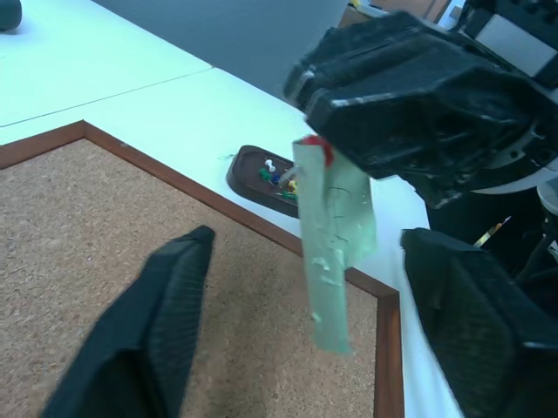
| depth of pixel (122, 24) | 0.64 m |
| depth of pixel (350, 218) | 0.12 m |
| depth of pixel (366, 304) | 0.25 m |
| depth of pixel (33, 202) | 0.20 m |
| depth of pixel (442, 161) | 0.09 m |
